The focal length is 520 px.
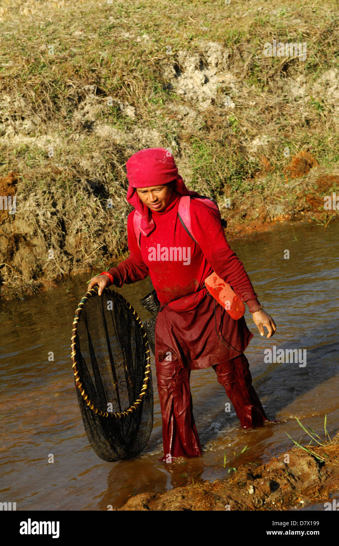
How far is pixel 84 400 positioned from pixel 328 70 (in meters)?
13.0

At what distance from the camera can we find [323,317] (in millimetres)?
6121

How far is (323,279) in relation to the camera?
733 centimetres

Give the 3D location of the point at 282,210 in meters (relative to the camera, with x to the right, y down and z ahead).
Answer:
(2.36, -1.31, 10.90)

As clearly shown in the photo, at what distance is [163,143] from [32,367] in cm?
722

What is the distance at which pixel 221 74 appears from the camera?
13.4 meters

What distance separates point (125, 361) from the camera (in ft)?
13.0

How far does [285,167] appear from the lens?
11.9 meters

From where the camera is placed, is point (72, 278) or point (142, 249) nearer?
point (142, 249)

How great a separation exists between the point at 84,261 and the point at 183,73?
6.45m

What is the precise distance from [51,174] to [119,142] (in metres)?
2.10

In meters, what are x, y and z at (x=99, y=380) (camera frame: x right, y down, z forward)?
(-0.50, 0.77, 3.74)

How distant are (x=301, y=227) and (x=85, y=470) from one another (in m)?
7.62

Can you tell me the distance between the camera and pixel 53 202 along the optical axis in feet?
31.2

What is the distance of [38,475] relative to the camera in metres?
3.79

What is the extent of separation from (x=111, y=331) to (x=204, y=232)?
1.18 metres

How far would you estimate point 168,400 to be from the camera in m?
3.55

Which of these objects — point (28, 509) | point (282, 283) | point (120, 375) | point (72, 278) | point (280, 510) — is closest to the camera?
point (280, 510)

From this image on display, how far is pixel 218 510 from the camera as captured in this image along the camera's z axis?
2.76 metres

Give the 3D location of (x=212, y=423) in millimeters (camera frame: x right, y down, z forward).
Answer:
(349, 1215, 4207)

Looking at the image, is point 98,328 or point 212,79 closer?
point 98,328

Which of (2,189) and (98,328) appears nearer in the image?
(98,328)

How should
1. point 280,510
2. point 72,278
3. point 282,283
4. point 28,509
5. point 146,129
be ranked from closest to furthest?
point 280,510, point 28,509, point 282,283, point 72,278, point 146,129
